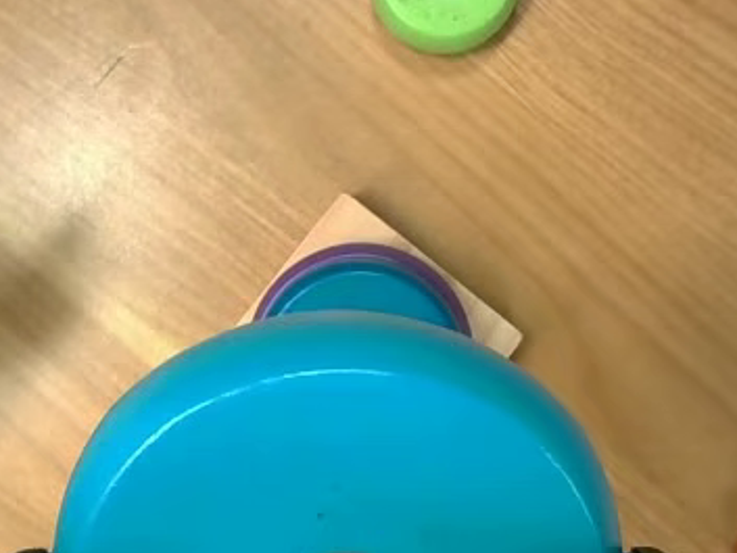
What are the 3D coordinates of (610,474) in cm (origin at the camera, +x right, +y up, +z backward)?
(9.3, -7.7, -31.3)

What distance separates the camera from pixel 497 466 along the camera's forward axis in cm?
8.1

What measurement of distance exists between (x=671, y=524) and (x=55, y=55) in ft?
0.978

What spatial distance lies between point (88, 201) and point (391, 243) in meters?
0.119

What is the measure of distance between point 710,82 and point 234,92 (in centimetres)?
17.7

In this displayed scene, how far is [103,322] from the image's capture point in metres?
0.312

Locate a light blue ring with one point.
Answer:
(341,501)

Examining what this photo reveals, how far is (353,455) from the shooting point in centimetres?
7.9

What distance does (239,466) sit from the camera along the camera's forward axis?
0.258 ft

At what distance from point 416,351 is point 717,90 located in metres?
0.267

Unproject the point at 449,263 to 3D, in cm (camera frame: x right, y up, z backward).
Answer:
(3.1, 0.5, -31.0)

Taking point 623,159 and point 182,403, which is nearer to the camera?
point 182,403

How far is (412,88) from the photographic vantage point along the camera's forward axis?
30.7 centimetres

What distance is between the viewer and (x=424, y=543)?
0.267 ft

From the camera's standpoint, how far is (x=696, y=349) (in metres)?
0.310

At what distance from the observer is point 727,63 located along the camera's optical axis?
0.305 m

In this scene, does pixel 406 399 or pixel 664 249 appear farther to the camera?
pixel 664 249
